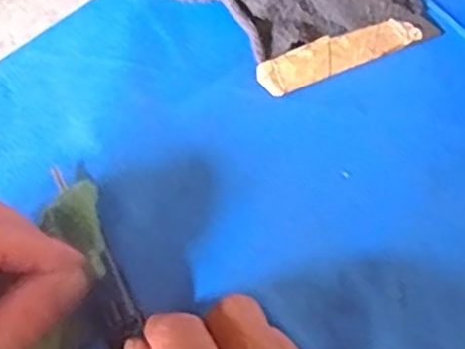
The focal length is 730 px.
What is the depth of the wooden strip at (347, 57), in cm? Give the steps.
Edges: (259, 83), (411, 23)
Physical size ~ 9.5 cm
Apparent size = sqrt((411 - 259)**2 + (83 - 23)**2) = 163 px
Distance = focal length * physical size / apparent size = 730 * 9.5 / 163 = 42.5 cm
